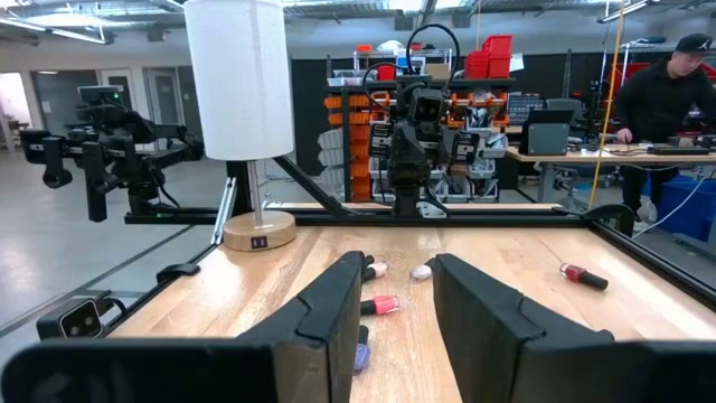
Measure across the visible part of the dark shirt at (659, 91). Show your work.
True size ~ 45.3 cm
Opposite edges: (648, 67), (678, 130)
Size in pixels = sqrt((678 - 648)**2 + (130 - 67)**2) = 70 px
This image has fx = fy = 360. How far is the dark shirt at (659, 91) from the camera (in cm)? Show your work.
Depth = focal length * true size / size in pixels = 360 * 45.3 / 70 = 233.0 cm
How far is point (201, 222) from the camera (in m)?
0.808
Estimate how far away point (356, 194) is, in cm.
283.7
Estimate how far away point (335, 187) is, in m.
2.948
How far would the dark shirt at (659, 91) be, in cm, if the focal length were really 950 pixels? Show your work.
Depth = focal length * true size / size in pixels = 950 * 45.3 / 70 = 614.8 cm
